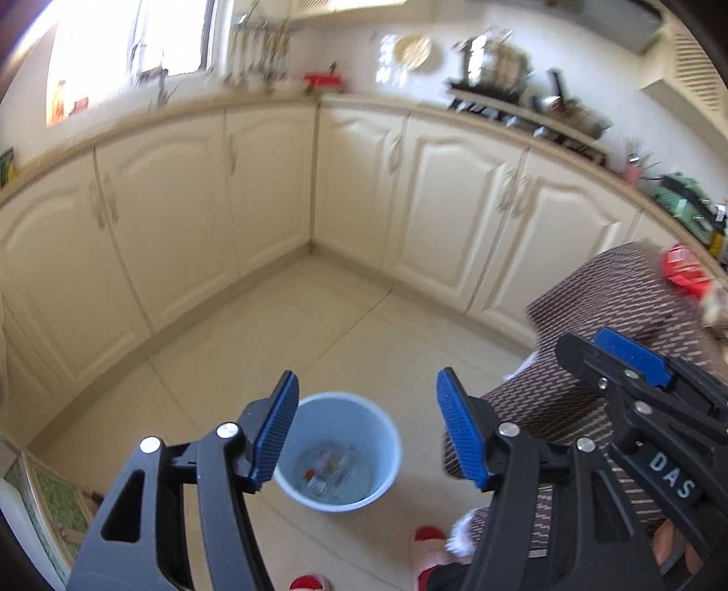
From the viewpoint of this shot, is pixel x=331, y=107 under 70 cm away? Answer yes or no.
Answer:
No
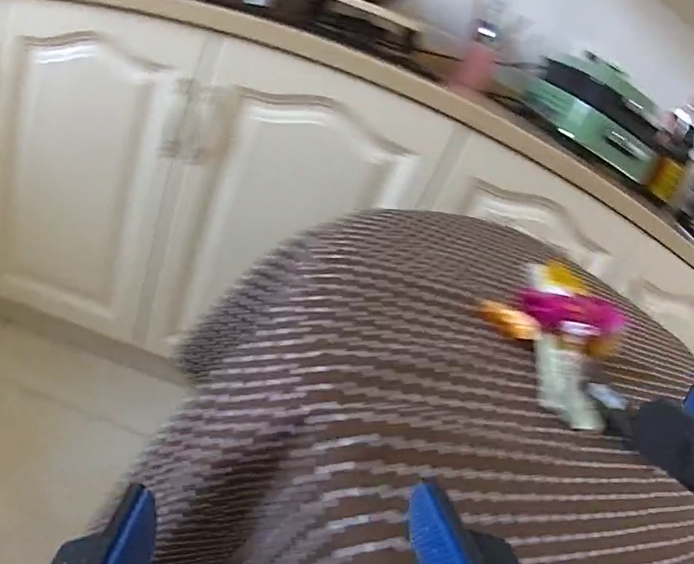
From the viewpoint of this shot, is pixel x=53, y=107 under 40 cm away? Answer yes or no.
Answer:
No
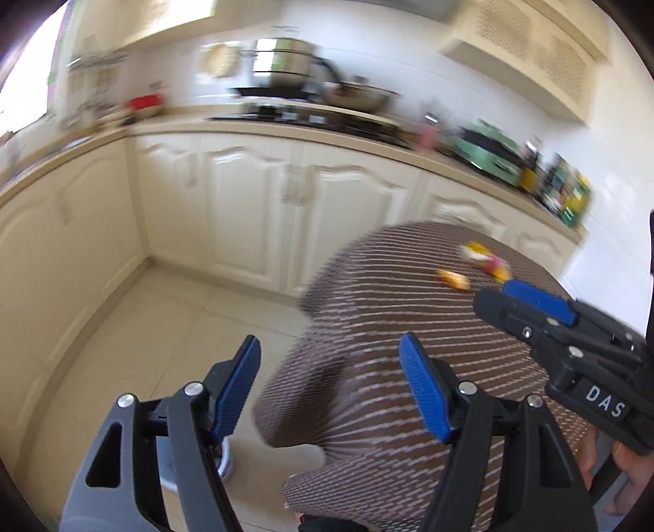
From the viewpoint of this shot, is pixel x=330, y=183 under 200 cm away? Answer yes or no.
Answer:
Yes
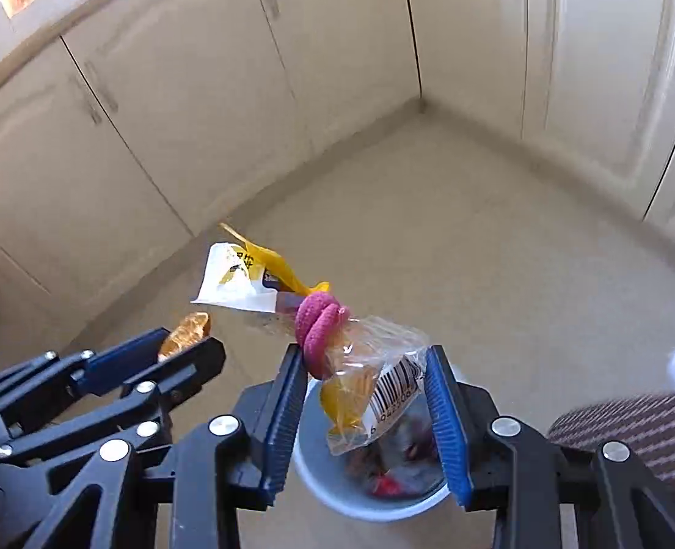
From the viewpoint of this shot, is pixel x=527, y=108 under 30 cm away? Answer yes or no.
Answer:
No
